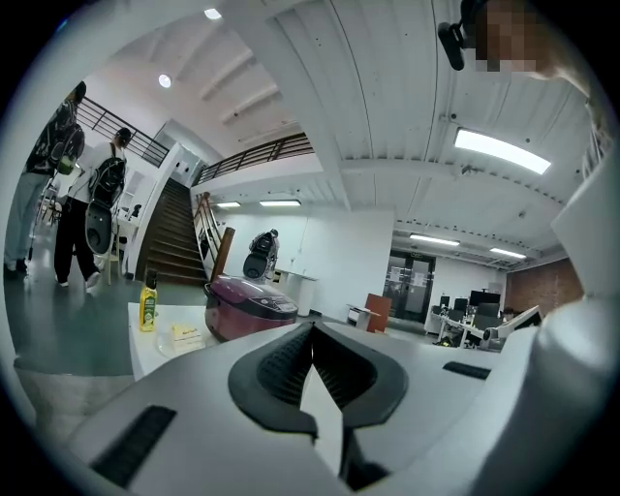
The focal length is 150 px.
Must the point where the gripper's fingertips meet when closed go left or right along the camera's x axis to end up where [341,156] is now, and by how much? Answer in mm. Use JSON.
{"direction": "right", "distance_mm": 478}

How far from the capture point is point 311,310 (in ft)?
9.833

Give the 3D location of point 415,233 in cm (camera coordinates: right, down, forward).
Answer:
(236.8, -36.8, 284.7)

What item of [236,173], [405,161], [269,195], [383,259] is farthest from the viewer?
[269,195]

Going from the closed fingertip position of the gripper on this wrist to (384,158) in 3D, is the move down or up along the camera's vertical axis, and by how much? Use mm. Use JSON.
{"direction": "up", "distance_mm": 1355}

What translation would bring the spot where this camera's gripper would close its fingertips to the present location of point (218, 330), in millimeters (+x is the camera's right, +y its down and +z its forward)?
(-301, 208, 285)

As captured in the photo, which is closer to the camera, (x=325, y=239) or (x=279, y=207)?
(x=325, y=239)

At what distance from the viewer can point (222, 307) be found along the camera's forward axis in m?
0.408

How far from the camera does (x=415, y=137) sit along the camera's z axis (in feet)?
4.059

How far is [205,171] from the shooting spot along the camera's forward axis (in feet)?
15.173

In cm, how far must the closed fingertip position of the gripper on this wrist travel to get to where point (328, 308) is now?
298.3

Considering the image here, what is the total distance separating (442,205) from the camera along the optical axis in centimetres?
215.4

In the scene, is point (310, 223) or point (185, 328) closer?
point (185, 328)

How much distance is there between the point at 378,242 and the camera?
9.107 feet

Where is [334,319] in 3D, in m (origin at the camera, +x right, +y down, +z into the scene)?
(0.513, 1.382, 2.752)

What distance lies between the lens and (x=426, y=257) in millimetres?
4483

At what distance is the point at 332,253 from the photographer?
309.1 centimetres

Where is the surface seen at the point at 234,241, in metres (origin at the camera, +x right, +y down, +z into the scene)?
(-2.402, -0.281, 4.448)

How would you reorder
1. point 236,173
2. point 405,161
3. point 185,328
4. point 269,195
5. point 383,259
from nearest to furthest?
point 185,328, point 405,161, point 383,259, point 236,173, point 269,195

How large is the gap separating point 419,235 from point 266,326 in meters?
3.545

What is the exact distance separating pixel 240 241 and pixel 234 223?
85.6 centimetres

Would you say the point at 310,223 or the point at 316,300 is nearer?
the point at 316,300

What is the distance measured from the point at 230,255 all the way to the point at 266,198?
218.9 centimetres

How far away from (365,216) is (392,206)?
62.2cm

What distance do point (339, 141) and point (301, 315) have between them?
289.6 cm

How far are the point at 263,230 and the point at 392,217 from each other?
3.281m

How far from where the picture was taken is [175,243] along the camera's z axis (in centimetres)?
251.3
